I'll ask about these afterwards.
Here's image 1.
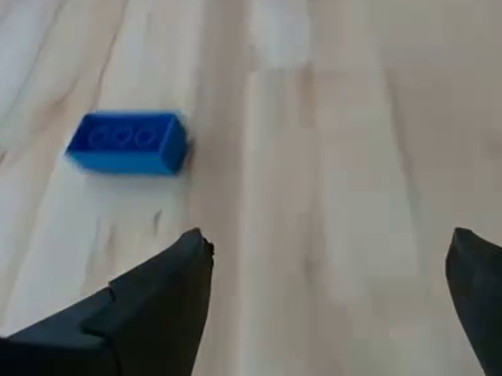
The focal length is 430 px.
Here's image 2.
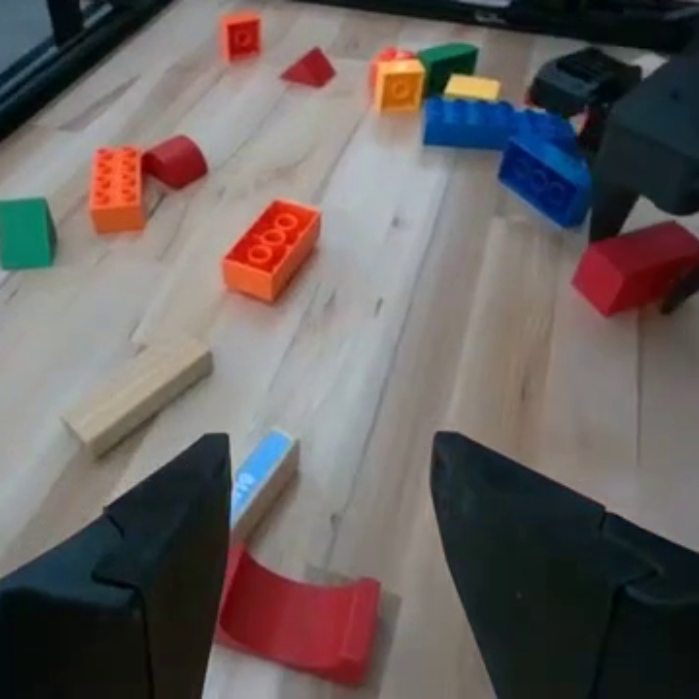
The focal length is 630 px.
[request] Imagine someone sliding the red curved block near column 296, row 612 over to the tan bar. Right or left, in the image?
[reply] left
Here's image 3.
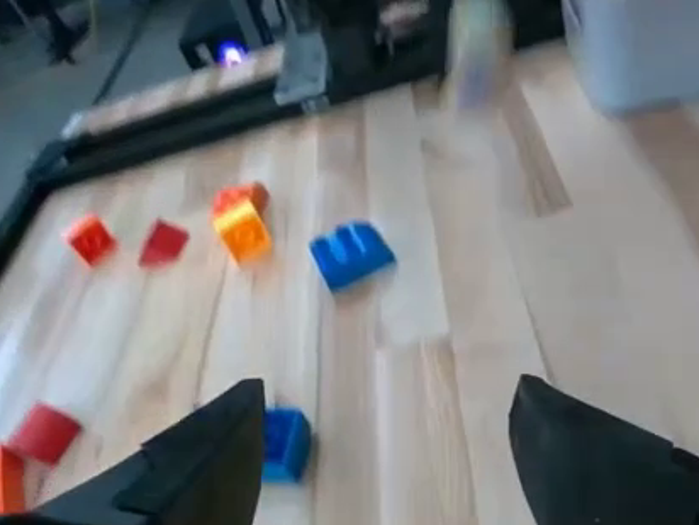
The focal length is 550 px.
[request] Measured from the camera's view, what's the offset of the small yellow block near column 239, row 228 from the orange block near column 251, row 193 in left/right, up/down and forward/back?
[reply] 0.1 inches to the left, 1.3 inches down, 1.5 inches back
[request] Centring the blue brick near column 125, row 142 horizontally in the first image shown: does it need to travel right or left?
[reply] right
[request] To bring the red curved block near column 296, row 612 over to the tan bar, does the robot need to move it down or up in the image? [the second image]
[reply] up
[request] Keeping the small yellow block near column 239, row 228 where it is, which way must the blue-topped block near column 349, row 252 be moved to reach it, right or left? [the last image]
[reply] left
